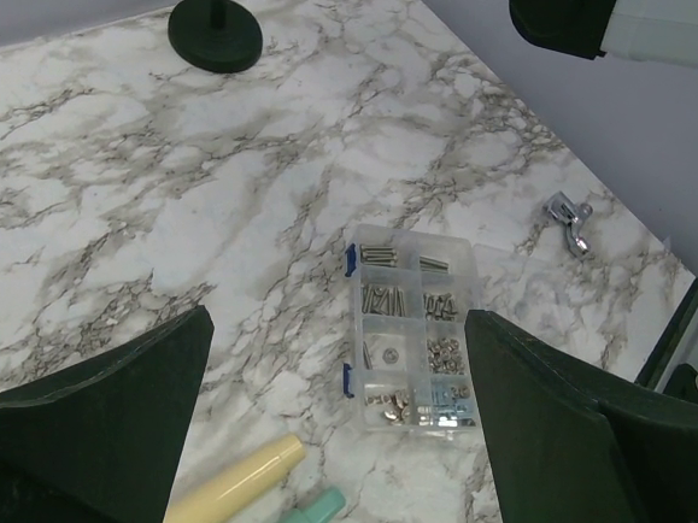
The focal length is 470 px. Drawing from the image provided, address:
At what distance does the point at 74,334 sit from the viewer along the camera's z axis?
1.277 feet

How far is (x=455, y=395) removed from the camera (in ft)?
1.512

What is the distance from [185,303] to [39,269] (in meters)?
0.122

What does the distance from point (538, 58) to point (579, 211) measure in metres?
0.254

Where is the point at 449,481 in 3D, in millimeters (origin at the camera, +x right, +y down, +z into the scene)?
(92, 203, 430)

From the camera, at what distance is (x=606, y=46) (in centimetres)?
29.1

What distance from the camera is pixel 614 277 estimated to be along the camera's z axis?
0.615 meters

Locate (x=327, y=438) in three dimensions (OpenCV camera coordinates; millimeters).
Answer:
(-19, 155, 414)

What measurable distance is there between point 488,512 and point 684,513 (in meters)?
0.434

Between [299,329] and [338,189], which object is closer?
[299,329]

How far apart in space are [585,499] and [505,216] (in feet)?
1.843

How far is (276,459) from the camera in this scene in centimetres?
36.7

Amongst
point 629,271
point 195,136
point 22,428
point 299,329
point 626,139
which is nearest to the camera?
point 22,428

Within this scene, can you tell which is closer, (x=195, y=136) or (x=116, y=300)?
(x=116, y=300)

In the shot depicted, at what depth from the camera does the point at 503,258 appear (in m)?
0.569

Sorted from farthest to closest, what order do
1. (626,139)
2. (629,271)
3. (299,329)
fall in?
1. (626,139)
2. (629,271)
3. (299,329)

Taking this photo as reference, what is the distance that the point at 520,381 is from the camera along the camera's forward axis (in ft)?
0.334

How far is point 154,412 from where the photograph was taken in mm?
109

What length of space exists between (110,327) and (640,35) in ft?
1.446

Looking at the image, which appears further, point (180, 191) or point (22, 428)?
point (180, 191)

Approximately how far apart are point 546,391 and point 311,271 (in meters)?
0.402

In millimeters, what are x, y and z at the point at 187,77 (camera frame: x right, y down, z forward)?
(-185, -210, 542)

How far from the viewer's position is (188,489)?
365 mm
